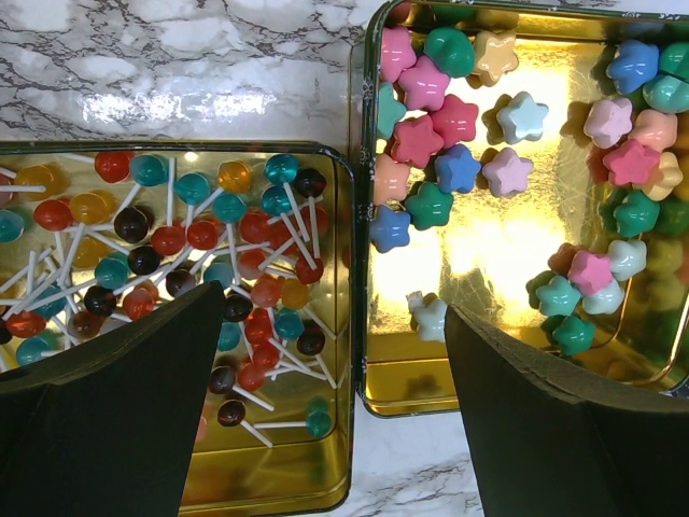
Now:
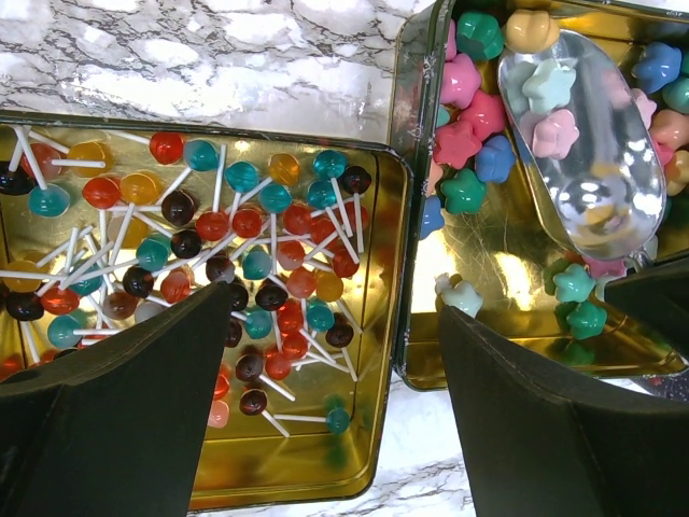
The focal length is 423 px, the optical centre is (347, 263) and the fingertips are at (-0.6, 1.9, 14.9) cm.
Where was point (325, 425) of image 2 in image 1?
[306, 430]
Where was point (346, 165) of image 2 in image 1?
[297, 168]
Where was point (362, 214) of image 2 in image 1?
[318, 218]
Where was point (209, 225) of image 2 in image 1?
[164, 240]
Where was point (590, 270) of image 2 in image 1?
[574, 283]
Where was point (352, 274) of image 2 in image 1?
[317, 279]
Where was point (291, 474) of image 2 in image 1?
[275, 486]
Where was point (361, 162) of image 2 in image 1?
[313, 164]
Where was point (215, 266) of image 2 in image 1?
[175, 281]
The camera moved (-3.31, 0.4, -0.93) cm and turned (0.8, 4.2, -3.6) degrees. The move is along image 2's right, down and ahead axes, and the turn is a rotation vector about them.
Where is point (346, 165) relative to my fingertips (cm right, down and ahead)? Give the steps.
Match in image 1: (297, 168)
Lens distortion: small
Without the rotation = (297, 168) rotated by (-0.8, -4.2, 3.6) degrees = (271, 169)
Disparity in x = 271 - 346 = -75 px
Pixels from centre = 271 - 347 = -76 px
Depth = (focal length × move right - pixels from centre × move ahead) / disparity = (423 × (-3.31) - (-76) × (-0.93)) / (-75) = (-1400.13 - 70.68) / (-75) = -1470.81 / (-75) = 19.6 cm
Right of the camera = (x - centre x) × depth / focal length = (346 - 347) × 19.6 / 423 = 0.0 cm
Down from the camera = (y - centre y) × depth / focal length = (165 - 263) × 19.6 / 423 = -4.5 cm
Offset = (right, down, depth) - fingertips = (0.0, -4.5, 19.6) - (-0.6, 1.9, 14.9) = (0.6, -6.4, 4.7) cm
If I closed now, would that point be between the fingertips? no
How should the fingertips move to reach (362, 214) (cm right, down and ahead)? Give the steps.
Match in image 1: (318, 218)
Lens distortion: small
Without the rotation = (318, 218) rotated by (-0.8, -4.2, 3.6) degrees = (289, 221)
Disparity in x = 289 - 362 = -73 px
Pixels from centre = 289 - 347 = -58 px
Depth = (focal length × move right - pixels from centre × move ahead) / disparity = (423 × (-3.31) - (-58) × (-0.93)) / (-73) = (-1400.13 - 53.94) / (-73) = -1454.07 / (-73) = 19.9 cm
Right of the camera = (x - centre x) × depth / focal length = (362 - 347) × 19.9 / 423 = 0.7 cm
Down from the camera = (y - centre y) × depth / focal length = (214 - 263) × 19.9 / 423 = -2.3 cm
Offset = (right, down, depth) - fingertips = (0.7, -2.3, 19.9) - (-0.6, 1.9, 14.9) = (1.3, -4.2, 5.0) cm
If I closed now, would that point be between the fingertips? no
